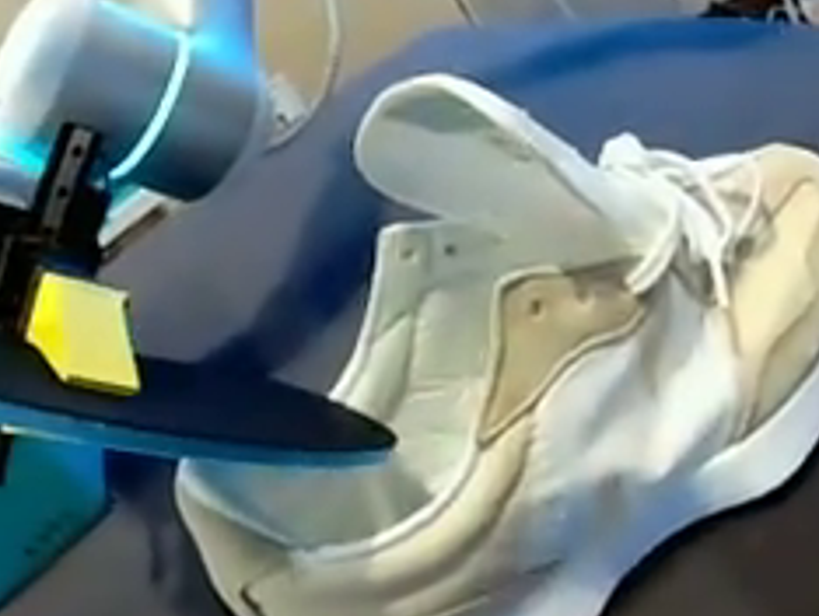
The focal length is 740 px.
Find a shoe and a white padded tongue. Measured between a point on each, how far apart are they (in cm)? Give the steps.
Shoe: pixel (603, 351), depth ≈ 19.7 cm
White padded tongue: pixel (449, 148), depth ≈ 20.1 cm
Gap across the image ≈ 7.2 cm
Depth gap = 20.1 - 19.7 = 0.4 cm
Straight-line distance = √(gap across the image² + depth gap²) = √(7.2² + 0.4²) = 7.2 cm
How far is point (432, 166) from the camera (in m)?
0.211
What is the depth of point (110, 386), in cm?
17.3
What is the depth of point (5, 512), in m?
0.446
